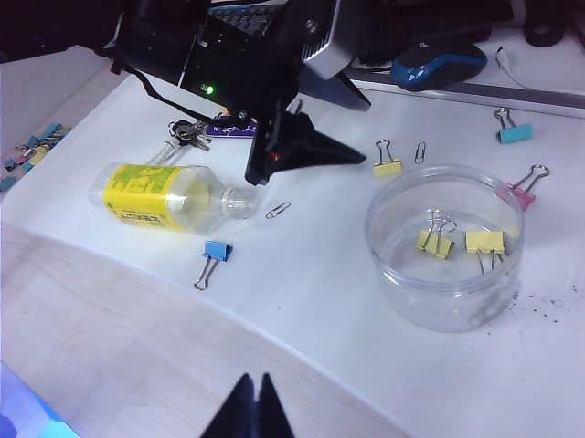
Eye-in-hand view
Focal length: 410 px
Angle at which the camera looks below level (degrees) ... 49
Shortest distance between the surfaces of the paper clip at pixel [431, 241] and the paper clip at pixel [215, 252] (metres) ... 0.17
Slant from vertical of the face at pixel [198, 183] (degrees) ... 60
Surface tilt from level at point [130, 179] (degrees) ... 4
